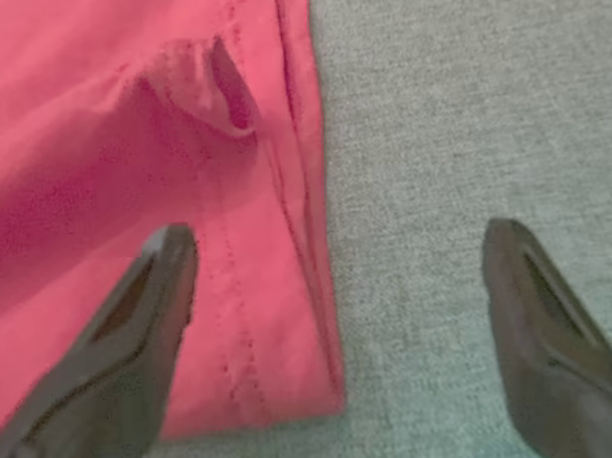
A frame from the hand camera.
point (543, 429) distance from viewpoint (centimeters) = 8.3
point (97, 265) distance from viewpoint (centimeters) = 15.3
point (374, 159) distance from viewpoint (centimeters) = 16.3
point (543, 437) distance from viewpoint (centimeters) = 8.3
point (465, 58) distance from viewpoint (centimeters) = 17.5
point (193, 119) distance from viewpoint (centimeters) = 15.1
